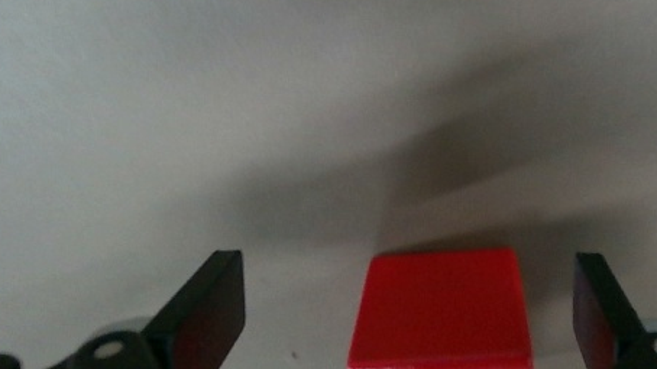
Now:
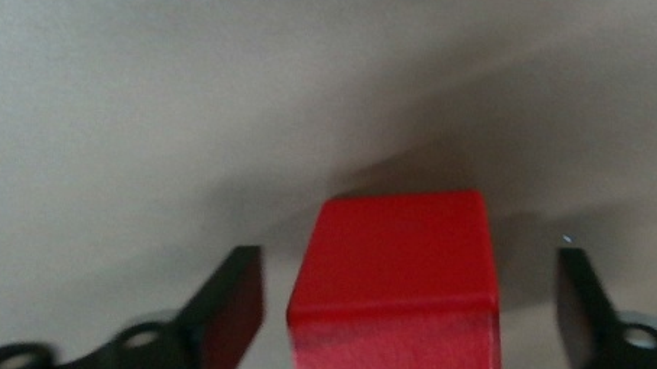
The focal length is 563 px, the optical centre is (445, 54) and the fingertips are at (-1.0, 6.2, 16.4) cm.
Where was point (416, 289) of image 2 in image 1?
[459, 346]
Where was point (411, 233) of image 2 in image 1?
[452, 290]
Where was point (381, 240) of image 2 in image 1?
[425, 297]
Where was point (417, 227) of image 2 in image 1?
[457, 284]
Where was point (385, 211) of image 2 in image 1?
[427, 267]
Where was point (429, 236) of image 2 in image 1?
[468, 293]
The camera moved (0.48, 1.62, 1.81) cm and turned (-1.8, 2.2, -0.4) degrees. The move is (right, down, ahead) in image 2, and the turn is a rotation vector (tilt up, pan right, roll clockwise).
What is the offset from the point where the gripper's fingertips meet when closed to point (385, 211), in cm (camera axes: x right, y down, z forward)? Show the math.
Match in image 1: (427, 267)
Lens distortion: small
Without the rotation = (427, 267) rotated by (1.8, -2.2, 0.4) degrees = (404, 247)
Shift in y = 247 − 211 = 36 px
Pixels from centre = 247 − 54 = 193 px
Depth = (focal length × move down − pixels from centre × move ahead) / shift = (563 × 1.62 − 193 × 1.81) / 36 = (912.06 − 349.33) / 36 = 562.73 / 36 = 15.6 cm
Right of the camera = (x − centre x) × depth / focal length = (385 − 445) × 15.6 / 563 = -1.7 cm
Down from the camera = (y − centre y) × depth / focal length = (211 − 54) × 15.6 / 563 = 4.4 cm
Offset = (right, down, depth) − fingertips = (-1.7, 4.4, 15.6) − (-1.0, 6.2, 16.4) = (-0.7, -1.8, -0.8) cm
Would the fingertips close on that exact spot? no
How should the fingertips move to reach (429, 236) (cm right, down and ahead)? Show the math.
Match in image 1: (468, 293)
Lens distortion: small
Without the rotation = (468, 293) rotated by (1.8, -2.2, 0.4) degrees = (445, 272)
Shift in y = 272 − 236 = 36 px
Pixels from centre = 272 − 54 = 218 px
Depth = (focal length × move down − pixels from centre × move ahead) / shift = (563 × 1.62 − 218 × 1.81) / 36 = (912.06 − 394.58) / 36 = 517.48 / 36 = 14.4 cm
Right of the camera = (x − centre x) × depth / focal length = (429 − 445) × 14.4 / 563 = -0.4 cm
Down from the camera = (y − centre y) × depth / focal length = (236 − 54) × 14.4 / 563 = 4.7 cm
Offset = (right, down, depth) − fingertips = (-0.4, 4.7, 14.4) − (-1.0, 6.2, 16.4) = (0.6, -1.5, -2.0) cm
Would the fingertips close on that exact spot? maybe
